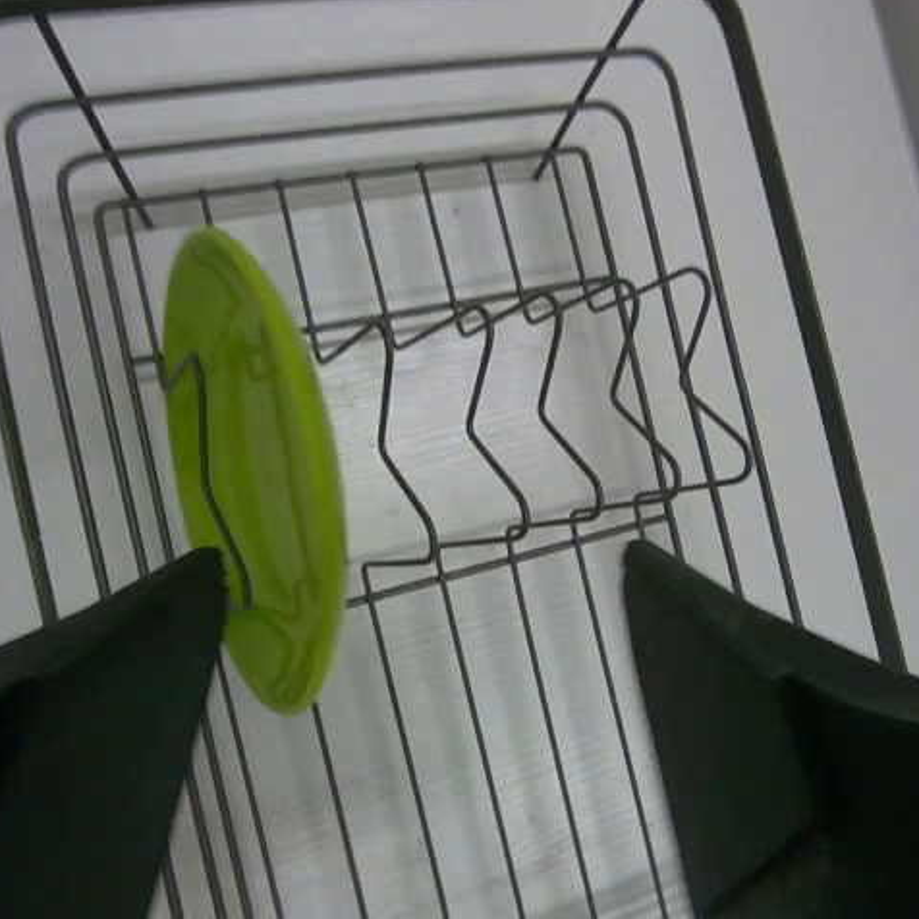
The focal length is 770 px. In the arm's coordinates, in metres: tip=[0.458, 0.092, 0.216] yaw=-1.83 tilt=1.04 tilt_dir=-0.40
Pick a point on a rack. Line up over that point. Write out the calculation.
Rack: at (520, 340)
Where the gripper would land: (341, 570)
Gap right in the image ≈ 0.079 m
Gap up in the image ≈ 0.103 m
Image right, in the arm's axes = (cos(yaw), sin(yaw)) = (cos(-1.83), sin(-1.83)) = (-0.256, -0.967)
Image up, in the arm's axes = (-sin(yaw), cos(yaw)) = (0.967, -0.256)
Move = gap right × image right + gap up × image up = 0.079 × (-0.256, -0.967) + 0.103 × (0.967, -0.256) = (0.079, -0.103) m
Goal = tip + move = (0.458, 0.092) + (0.079, -0.103) = (0.537, -0.011) m
Length of the move = √(0.079² + (-0.103)²) = 0.130 m
Lined up before moving (within 0.02 m)? 0.130 ≥ 0.02, so no
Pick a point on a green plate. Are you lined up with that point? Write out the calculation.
Green plate: at (277, 485)
Where the gripper would land: (341, 570)
Gap right in the image ≈ -0.029 m
Gap up in the image ≈ 0.022 m
Image right, in the arm's axes = (cos(yaw), sin(yaw)) = (cos(-1.83), sin(-1.83)) = (-0.256, -0.967)
Image up, in the arm's axes = (-sin(yaw), cos(yaw)) = (0.967, -0.256)
Move = gap right × image right + gap up × image up = -0.029 × (-0.256, -0.967) + 0.022 × (0.967, -0.256) = (0.029, 0.022) m
Goal = tip + move = (0.458, 0.092) + (0.029, 0.022) = (0.487, 0.114) m
Length of the move = √(0.029² + 0.022²) = 0.036 m
Lined up (within 0.02 m)? 0.036 ≥ 0.02, so no
